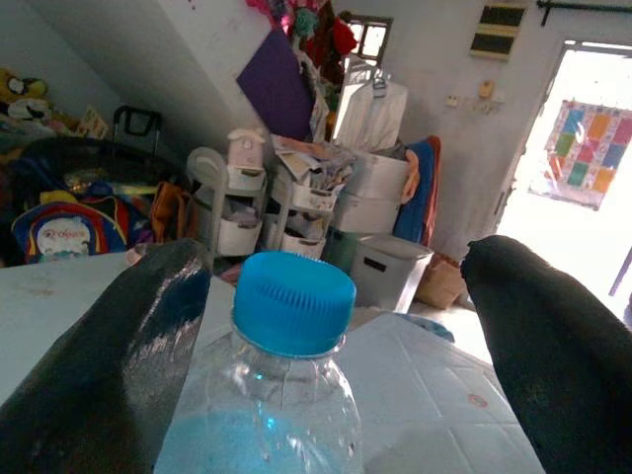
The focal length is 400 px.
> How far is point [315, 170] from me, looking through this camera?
155.6 cm
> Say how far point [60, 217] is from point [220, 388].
136.7 cm
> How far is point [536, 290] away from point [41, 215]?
144.6 cm
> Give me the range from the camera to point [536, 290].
7.4 cm
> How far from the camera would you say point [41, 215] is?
122.0 cm
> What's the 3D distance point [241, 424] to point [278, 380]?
1.5 cm
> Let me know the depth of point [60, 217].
123.6 cm
